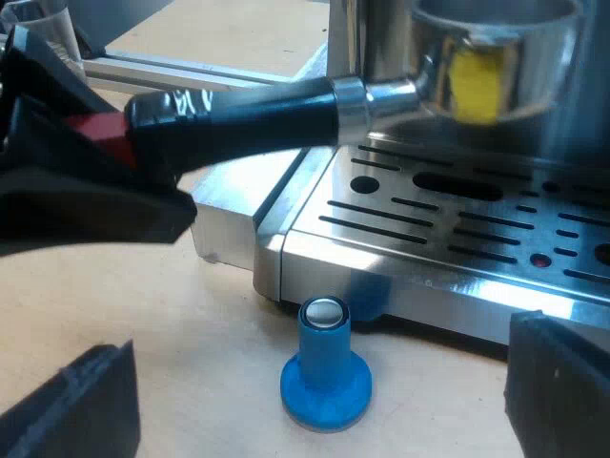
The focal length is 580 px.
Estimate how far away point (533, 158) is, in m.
0.386
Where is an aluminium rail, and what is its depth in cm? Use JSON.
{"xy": [191, 68], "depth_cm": 57.4}
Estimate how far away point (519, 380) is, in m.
0.101
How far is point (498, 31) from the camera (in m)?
0.182
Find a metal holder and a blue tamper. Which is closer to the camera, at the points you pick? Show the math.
Metal holder: at (497, 56), depth ≈ 18.5 cm
Blue tamper: at (326, 367), depth ≈ 29.2 cm
Depths: 18.5 < 29.2
Closer to the camera: metal holder
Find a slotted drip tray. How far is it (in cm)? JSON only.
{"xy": [458, 220], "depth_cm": 34.6}
